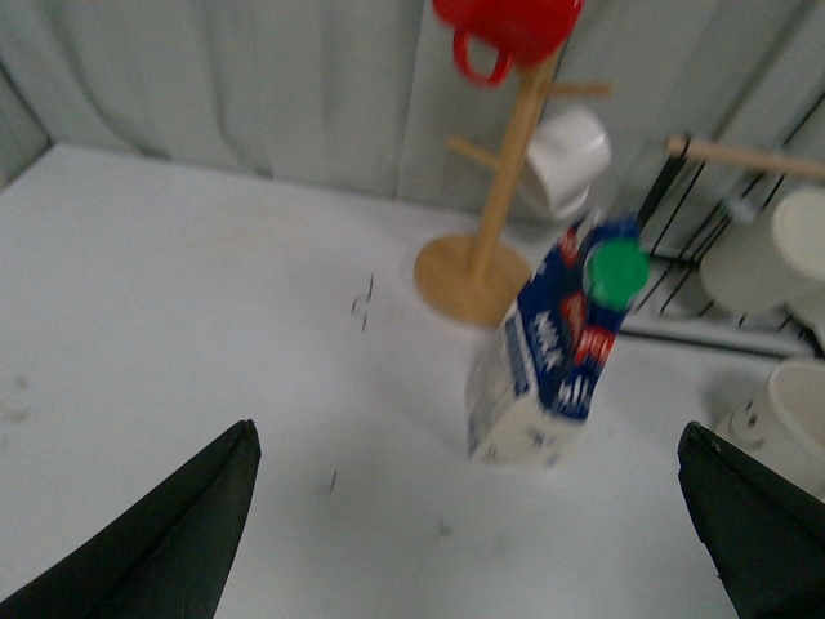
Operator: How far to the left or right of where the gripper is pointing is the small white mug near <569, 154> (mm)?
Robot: 119 millimeters to the right
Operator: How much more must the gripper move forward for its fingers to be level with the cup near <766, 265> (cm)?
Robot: 29.0 centimeters
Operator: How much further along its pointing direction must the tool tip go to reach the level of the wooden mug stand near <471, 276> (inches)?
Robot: 15.2 inches
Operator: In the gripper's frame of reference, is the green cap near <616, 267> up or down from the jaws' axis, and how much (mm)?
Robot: 39 millimeters down
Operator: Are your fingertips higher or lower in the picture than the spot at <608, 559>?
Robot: Higher
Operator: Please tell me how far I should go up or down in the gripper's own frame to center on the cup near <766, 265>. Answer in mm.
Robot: 95 millimeters down
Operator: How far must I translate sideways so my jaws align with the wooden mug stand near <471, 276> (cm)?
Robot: 5.0 centimeters to the right
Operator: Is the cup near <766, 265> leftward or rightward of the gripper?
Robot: Right
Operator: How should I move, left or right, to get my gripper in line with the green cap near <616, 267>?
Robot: Right
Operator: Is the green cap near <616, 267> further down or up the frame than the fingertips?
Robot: Up
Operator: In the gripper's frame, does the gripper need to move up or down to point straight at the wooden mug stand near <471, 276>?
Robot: Down
